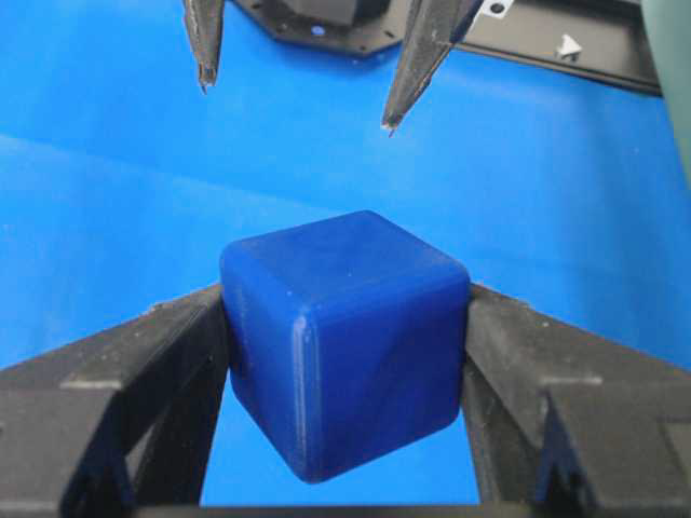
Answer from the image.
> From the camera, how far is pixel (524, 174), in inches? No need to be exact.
24 inches
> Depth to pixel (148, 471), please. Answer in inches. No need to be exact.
5 inches
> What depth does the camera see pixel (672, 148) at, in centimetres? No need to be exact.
68 centimetres
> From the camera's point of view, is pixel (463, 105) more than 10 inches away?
yep
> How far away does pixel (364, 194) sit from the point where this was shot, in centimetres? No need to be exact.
56 centimetres
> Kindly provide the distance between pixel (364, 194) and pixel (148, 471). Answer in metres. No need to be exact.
0.46 metres
